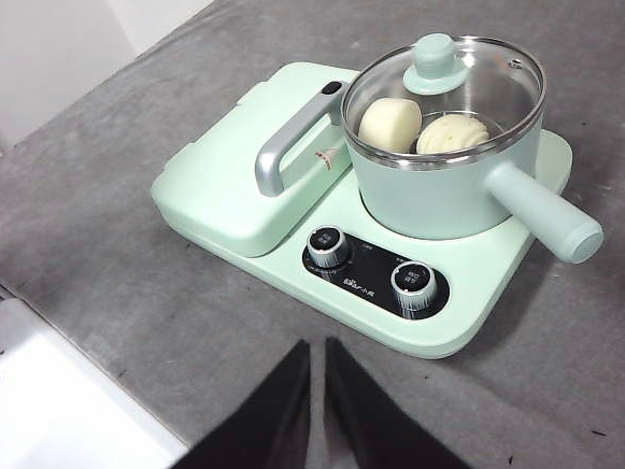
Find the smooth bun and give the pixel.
<389, 124>
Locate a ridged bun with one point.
<454, 133>
